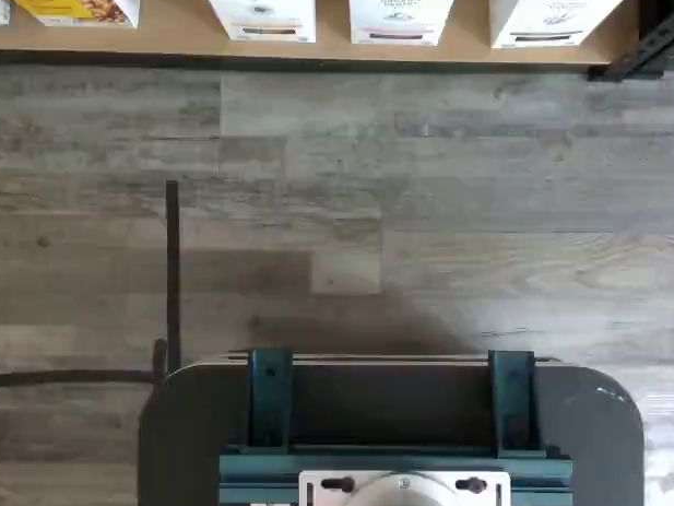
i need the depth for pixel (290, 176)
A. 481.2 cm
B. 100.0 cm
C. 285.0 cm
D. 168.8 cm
B.
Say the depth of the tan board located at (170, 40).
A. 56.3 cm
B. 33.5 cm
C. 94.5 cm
C.
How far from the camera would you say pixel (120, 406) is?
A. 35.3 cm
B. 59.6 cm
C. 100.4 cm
C.
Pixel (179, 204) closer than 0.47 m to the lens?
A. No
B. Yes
A.
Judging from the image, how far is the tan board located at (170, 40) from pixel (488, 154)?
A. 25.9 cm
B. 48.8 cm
B.
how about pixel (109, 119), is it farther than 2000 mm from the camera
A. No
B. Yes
A.
